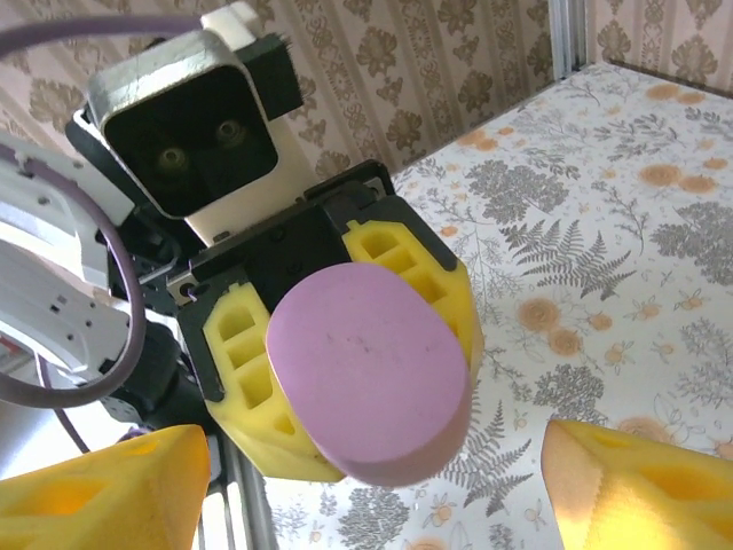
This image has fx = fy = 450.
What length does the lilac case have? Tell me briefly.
Maybe 0.060 m.
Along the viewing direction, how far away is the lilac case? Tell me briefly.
Looks like 0.103 m.
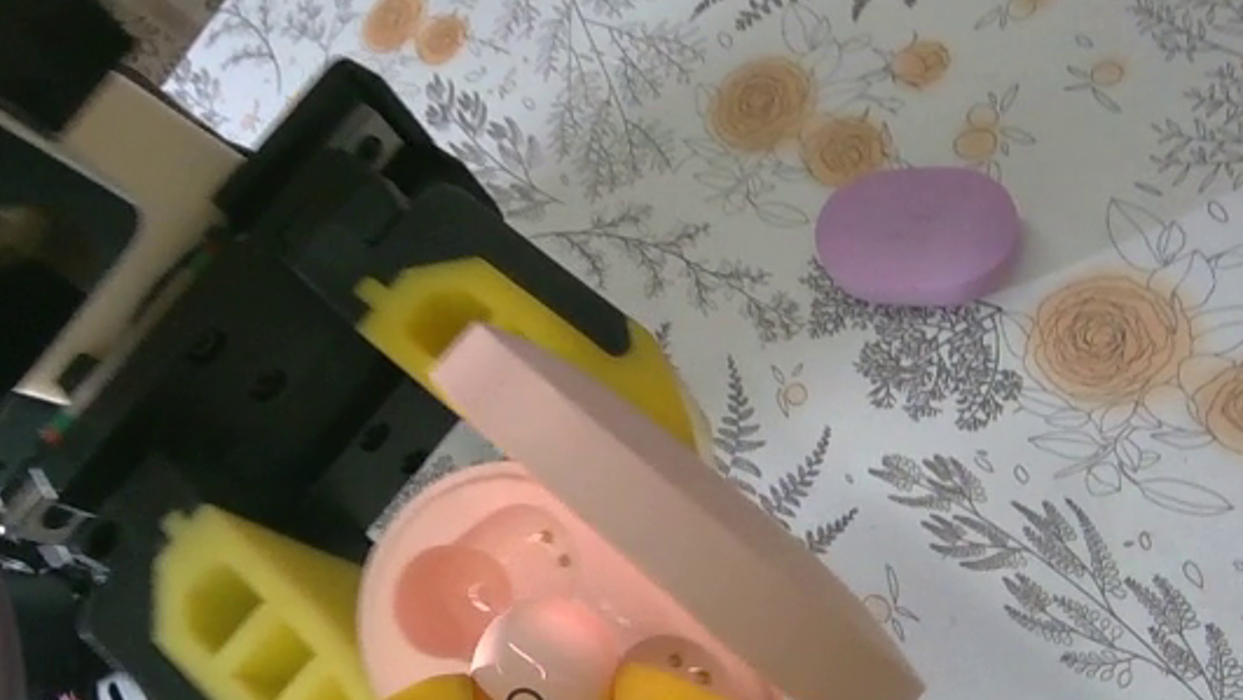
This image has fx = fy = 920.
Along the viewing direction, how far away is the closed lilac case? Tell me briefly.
Looks like 0.278 m.
